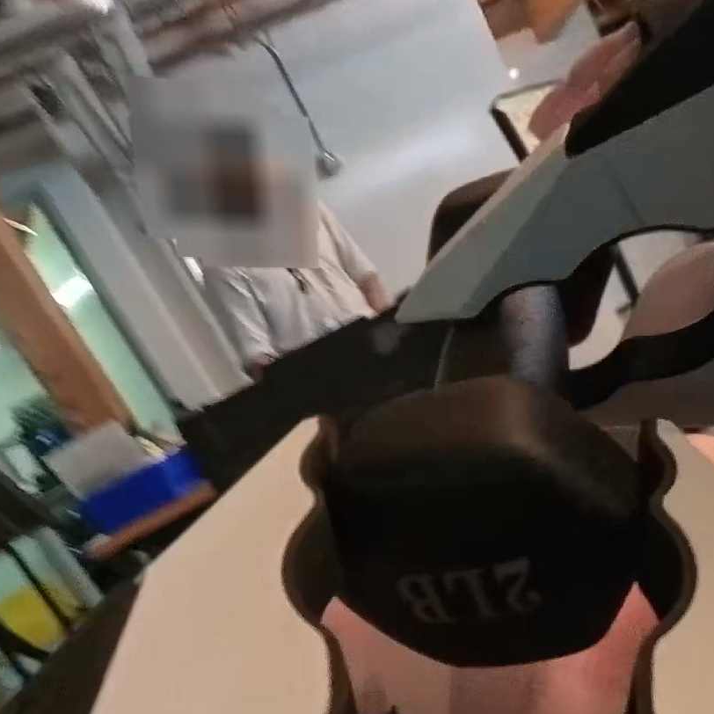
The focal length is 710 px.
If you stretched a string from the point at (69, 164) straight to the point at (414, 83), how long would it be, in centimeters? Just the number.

215.4

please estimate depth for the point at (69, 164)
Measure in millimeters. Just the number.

4184

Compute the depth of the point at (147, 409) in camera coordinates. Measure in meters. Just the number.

4.288

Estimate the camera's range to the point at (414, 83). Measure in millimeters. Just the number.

5014

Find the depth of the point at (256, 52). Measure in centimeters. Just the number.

492.1

